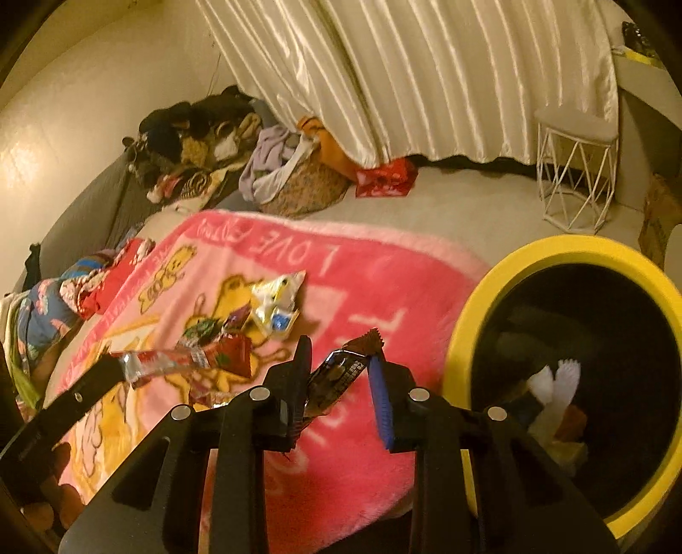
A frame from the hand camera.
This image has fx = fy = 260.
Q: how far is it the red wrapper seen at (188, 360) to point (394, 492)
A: 0.169 metres or so.
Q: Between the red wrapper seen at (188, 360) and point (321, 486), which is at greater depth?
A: Point (321, 486), I'd say.
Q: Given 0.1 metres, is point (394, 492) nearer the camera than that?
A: nope
